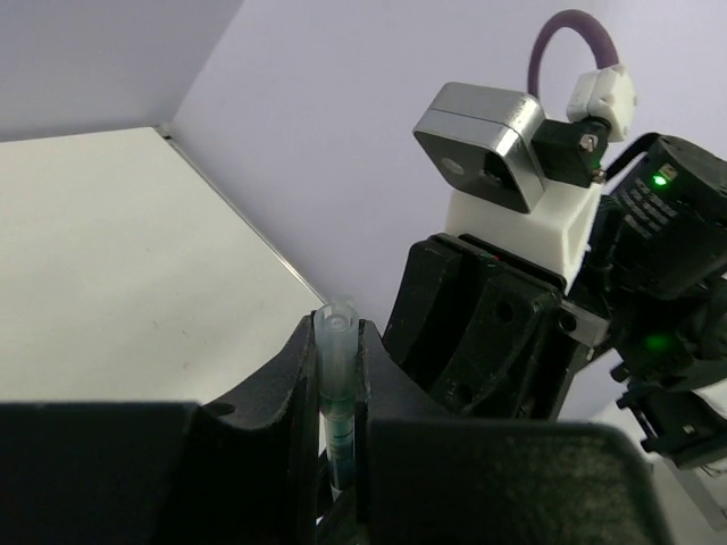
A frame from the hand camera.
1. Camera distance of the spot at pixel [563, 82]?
Roughly 62.7 cm
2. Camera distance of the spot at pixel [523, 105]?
Roughly 14.3 cm
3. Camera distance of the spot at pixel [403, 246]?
Roughly 78.9 cm
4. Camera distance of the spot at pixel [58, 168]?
Roughly 58.1 cm
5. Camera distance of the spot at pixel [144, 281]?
Roughly 56.9 cm
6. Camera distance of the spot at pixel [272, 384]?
Roughly 8.9 cm
